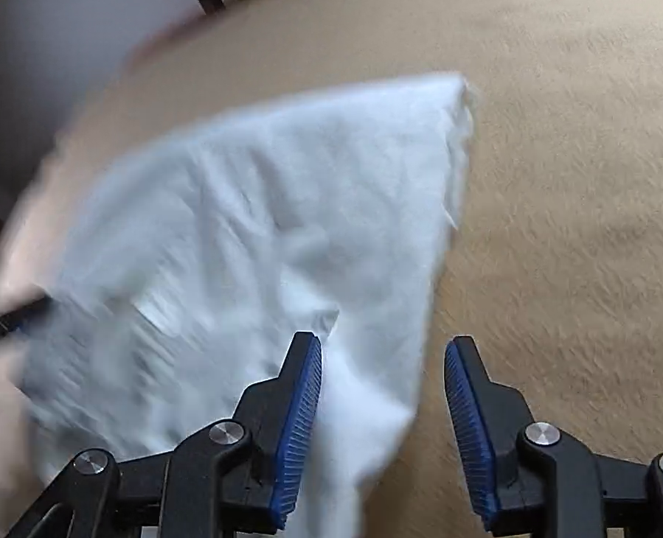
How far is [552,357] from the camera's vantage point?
0.14 m

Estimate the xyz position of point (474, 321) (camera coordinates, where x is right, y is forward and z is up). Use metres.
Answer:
(0.050, 0.154, -0.019)

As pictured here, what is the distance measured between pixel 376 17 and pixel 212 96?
0.14m

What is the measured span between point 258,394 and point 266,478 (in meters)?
0.03

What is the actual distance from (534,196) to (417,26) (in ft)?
0.47

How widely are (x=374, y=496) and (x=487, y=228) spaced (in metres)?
0.11

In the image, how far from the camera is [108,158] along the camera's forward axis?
390mm

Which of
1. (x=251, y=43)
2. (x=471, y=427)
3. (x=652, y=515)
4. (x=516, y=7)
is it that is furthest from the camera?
(x=251, y=43)

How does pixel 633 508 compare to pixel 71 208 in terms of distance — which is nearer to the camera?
pixel 633 508

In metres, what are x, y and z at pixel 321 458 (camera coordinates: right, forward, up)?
(-0.004, 0.127, -0.056)

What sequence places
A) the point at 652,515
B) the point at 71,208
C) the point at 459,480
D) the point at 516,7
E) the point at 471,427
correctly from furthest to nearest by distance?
the point at 71,208 → the point at 516,7 → the point at 459,480 → the point at 471,427 → the point at 652,515

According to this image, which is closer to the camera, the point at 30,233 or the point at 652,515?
the point at 652,515

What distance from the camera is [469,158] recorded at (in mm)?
184

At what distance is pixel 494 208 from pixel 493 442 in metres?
0.11

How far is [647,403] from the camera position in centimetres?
11.3

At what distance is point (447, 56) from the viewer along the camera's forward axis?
0.22 meters

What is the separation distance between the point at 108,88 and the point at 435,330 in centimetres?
53.5

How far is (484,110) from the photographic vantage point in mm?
191

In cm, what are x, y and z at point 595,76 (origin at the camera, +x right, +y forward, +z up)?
(12.1, 17.1, 8.8)

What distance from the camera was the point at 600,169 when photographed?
154mm

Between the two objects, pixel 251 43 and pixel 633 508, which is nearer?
pixel 633 508

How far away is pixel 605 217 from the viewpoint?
145 millimetres

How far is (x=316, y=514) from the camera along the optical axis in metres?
0.12
